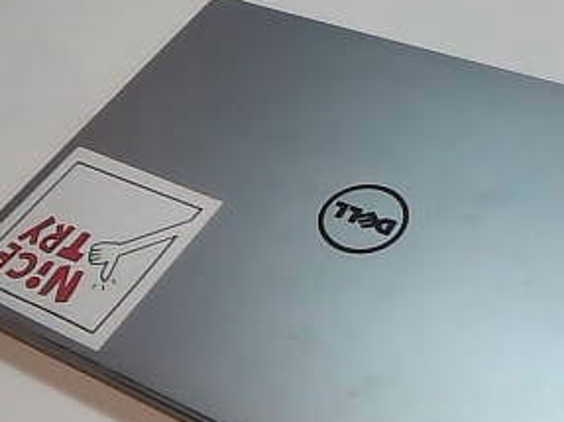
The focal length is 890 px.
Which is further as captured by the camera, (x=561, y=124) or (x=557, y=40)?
(x=557, y=40)

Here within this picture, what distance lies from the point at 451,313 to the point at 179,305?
115 millimetres

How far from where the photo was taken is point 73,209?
43.0 centimetres

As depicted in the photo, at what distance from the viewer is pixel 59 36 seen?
0.564 m

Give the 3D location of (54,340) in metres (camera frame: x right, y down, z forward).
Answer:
(-0.096, 0.055, 0.382)

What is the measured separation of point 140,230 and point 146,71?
114 millimetres

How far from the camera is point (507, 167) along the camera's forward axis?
0.399 meters

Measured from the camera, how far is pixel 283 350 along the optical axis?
0.355 meters

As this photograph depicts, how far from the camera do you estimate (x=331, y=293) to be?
0.370 metres

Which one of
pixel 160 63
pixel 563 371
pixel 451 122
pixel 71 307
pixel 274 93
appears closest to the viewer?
pixel 563 371

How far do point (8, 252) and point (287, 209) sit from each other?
0.425 feet

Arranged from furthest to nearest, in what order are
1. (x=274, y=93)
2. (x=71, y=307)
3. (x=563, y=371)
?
(x=274, y=93), (x=71, y=307), (x=563, y=371)

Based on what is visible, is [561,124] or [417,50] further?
[417,50]

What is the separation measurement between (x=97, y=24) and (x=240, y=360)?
0.288 m

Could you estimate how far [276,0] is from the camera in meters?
0.550

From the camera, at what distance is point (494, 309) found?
35.0 centimetres

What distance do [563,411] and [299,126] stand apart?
0.635 ft

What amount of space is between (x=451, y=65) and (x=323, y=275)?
14.2 cm

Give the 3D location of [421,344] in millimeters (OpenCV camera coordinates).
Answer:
(55, 52, 345)

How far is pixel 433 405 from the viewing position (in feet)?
1.069

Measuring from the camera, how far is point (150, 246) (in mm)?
405

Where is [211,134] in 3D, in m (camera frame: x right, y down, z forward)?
(-0.035, -0.037, 0.449)

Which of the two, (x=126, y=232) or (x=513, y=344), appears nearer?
(x=513, y=344)
